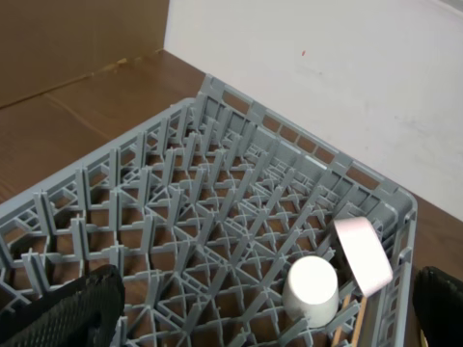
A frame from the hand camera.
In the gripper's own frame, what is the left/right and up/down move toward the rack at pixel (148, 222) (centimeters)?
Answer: 16.1 centimeters left, 17.5 centimeters down
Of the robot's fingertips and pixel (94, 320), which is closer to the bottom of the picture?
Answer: pixel (94, 320)
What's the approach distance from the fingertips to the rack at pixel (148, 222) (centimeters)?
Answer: 28.4 centimeters
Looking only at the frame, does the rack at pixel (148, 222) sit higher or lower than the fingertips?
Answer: higher
